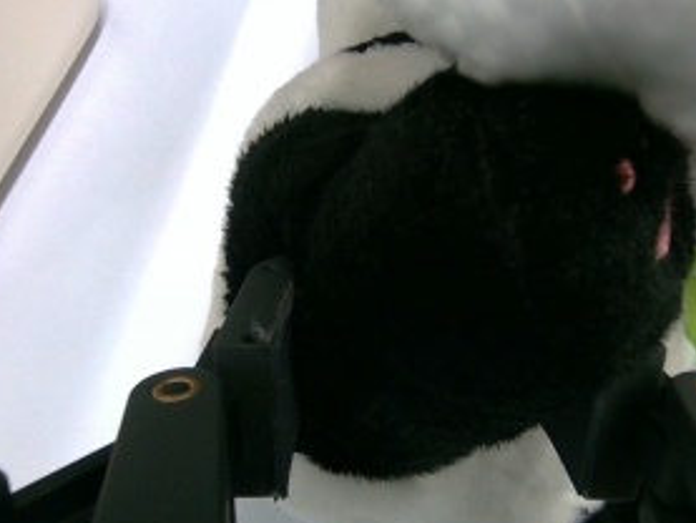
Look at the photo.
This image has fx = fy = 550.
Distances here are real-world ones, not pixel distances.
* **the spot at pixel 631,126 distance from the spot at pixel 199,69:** 269 millimeters
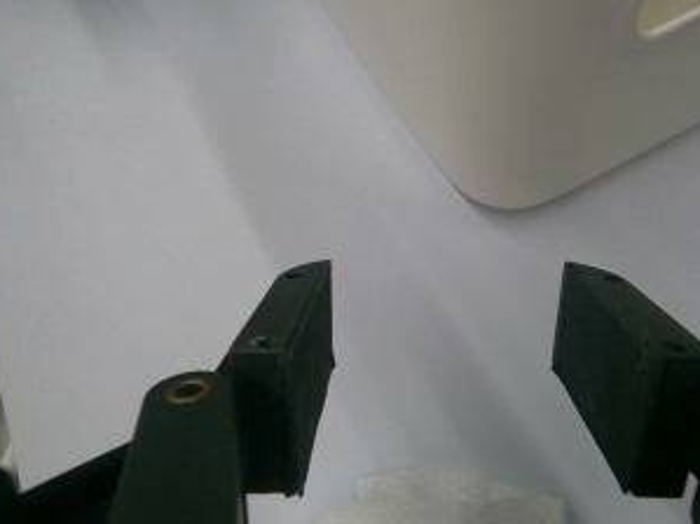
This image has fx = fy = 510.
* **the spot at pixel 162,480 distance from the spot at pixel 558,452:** 156 millimeters
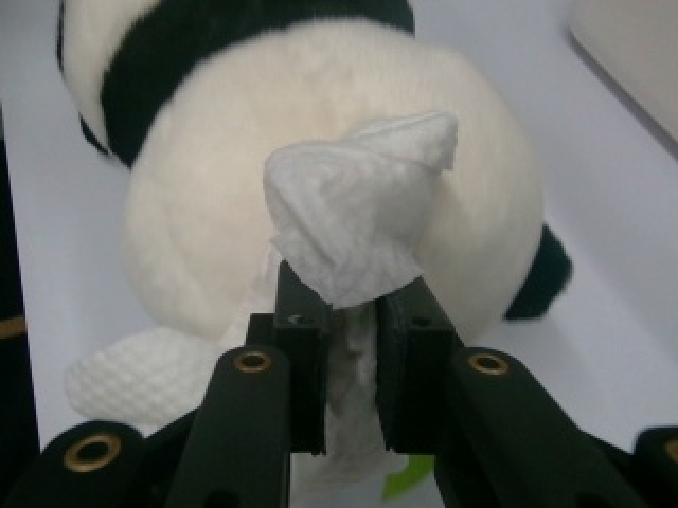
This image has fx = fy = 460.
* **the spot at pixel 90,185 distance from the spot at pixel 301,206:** 199 millimeters
